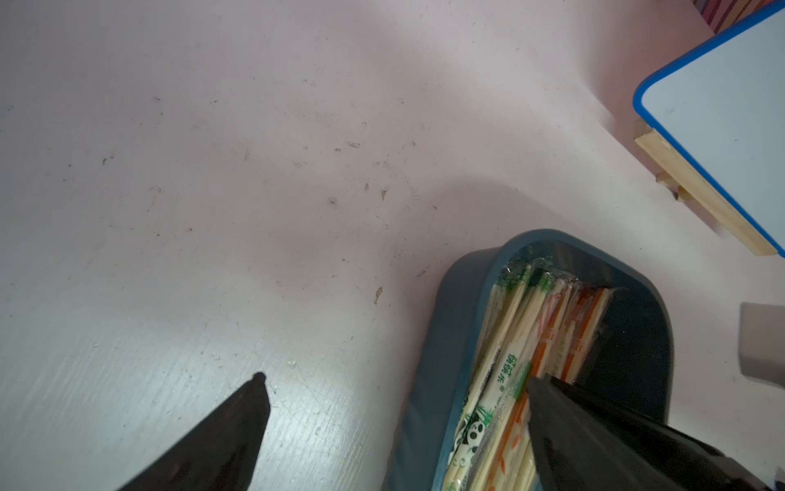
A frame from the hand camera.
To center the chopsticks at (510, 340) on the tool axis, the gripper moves 0.082m to the right and 0.057m down.
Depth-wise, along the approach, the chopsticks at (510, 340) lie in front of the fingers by 0.081m.
